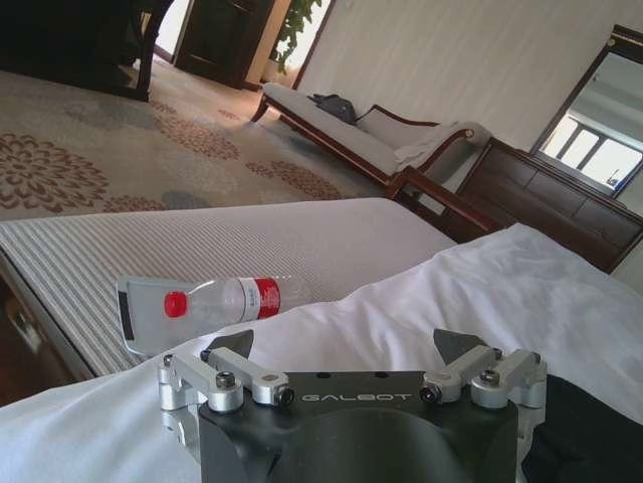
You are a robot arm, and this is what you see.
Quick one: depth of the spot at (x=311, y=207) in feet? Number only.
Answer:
3.7
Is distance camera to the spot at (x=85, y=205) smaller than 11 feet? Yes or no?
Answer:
yes
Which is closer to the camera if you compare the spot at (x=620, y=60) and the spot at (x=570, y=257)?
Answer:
spot at (x=570, y=257)
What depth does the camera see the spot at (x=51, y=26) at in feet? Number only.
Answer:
7.2
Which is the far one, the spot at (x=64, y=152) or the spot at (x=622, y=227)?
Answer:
spot at (x=622, y=227)
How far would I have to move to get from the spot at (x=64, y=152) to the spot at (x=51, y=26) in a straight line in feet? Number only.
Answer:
3.7
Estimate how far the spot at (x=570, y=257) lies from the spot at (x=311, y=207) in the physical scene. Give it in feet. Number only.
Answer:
2.9
